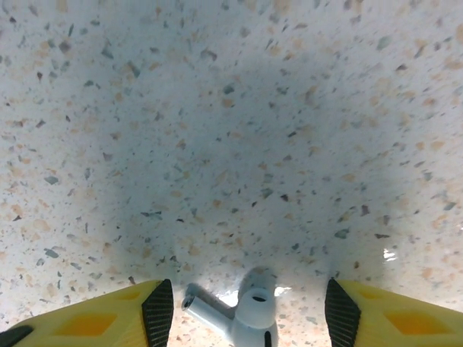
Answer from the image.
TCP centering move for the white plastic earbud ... right 0 cm, down 1 cm
